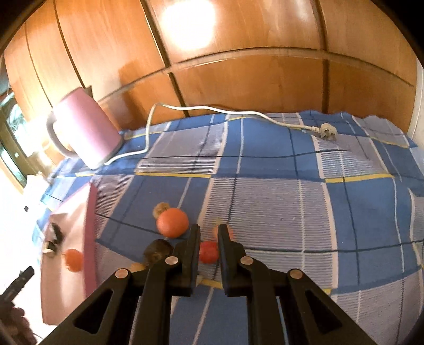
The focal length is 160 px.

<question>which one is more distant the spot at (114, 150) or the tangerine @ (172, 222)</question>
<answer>the spot at (114, 150)</answer>
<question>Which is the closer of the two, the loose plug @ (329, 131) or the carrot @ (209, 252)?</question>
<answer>the carrot</answer>
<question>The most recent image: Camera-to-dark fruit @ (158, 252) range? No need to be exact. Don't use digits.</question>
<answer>seventeen centimetres</answer>
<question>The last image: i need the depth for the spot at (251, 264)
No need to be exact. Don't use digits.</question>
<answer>seven centimetres</answer>
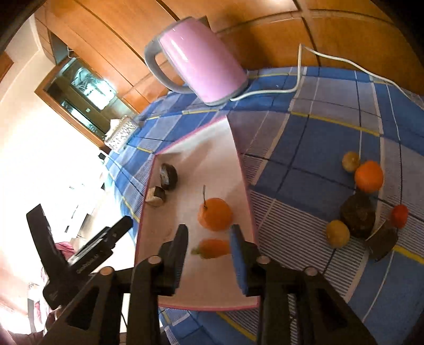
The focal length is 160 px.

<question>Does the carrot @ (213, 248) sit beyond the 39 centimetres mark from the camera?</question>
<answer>no</answer>
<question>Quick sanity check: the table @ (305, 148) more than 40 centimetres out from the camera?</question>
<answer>no</answer>
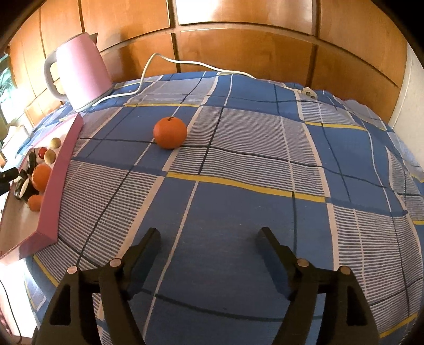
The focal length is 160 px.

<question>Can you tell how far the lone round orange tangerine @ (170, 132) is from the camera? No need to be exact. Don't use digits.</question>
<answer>seventeen centimetres</answer>
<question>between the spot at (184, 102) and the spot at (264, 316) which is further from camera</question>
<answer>the spot at (184, 102)</answer>
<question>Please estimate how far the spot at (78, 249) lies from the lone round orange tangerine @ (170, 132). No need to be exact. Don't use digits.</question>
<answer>fifteen centimetres</answer>
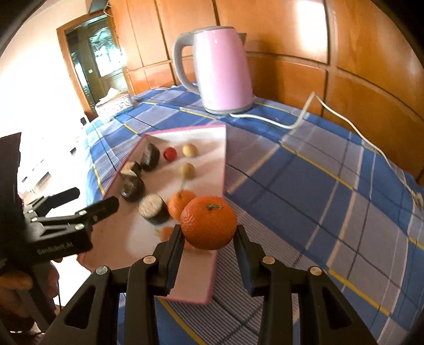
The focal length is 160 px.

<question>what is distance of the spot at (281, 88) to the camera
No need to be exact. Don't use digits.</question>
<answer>forty centimetres</answer>
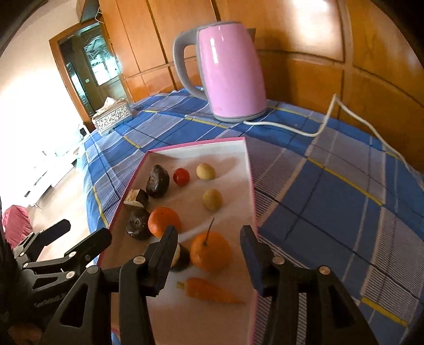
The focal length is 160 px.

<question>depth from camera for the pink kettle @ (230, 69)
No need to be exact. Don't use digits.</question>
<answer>twenty-seven centimetres</answer>
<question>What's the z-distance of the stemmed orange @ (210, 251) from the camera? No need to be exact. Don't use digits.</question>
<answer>fourteen centimetres</answer>
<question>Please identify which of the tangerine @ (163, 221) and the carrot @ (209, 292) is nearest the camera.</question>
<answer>the carrot</answer>
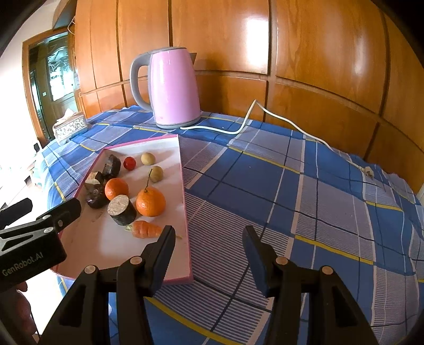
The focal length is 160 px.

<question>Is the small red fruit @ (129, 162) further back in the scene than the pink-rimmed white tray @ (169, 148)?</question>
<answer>no</answer>
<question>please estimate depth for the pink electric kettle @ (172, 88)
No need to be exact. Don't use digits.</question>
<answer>thirty-seven centimetres</answer>
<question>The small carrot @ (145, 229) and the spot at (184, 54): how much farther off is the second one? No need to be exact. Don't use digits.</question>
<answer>sixteen centimetres</answer>
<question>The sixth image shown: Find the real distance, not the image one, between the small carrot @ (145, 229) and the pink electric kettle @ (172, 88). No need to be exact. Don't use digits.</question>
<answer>thirty-seven centimetres</answer>
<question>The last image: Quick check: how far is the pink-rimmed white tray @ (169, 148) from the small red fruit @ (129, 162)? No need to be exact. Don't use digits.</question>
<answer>ten centimetres</answer>
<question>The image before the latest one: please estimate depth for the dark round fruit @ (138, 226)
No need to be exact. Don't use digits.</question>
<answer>nineteen centimetres</answer>
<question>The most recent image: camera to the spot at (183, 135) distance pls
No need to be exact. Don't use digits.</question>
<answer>forty centimetres</answer>
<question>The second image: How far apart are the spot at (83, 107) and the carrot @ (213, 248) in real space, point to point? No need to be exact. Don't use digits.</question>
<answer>four hundred sixty-six centimetres</answer>
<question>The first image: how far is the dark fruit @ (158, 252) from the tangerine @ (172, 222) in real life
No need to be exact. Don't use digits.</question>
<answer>four centimetres</answer>
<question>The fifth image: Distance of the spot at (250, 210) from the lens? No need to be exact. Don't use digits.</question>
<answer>nineteen centimetres</answer>
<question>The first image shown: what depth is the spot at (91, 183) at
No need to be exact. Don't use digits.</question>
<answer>thirty centimetres</answer>
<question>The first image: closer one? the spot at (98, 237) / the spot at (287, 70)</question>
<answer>the spot at (98, 237)</answer>
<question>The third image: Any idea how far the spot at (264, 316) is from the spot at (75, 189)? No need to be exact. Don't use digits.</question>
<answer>twenty-three centimetres</answer>
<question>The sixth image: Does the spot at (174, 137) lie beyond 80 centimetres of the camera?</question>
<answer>no</answer>
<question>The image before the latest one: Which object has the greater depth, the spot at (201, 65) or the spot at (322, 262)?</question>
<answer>the spot at (201, 65)</answer>
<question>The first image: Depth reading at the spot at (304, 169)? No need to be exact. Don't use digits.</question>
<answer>twenty-two centimetres</answer>
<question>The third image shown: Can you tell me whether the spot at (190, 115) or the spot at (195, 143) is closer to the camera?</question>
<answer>the spot at (195, 143)</answer>
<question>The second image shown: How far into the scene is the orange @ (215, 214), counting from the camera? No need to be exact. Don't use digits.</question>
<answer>eighteen centimetres</answer>
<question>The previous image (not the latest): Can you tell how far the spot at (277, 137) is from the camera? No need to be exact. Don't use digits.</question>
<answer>twenty-nine centimetres</answer>
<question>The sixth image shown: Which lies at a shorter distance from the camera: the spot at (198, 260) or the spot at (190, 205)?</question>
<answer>the spot at (198, 260)</answer>
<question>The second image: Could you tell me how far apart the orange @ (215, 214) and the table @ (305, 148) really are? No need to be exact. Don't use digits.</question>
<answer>fifteen centimetres</answer>
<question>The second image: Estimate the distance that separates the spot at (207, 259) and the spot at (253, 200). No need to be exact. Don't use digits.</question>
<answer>nine centimetres</answer>
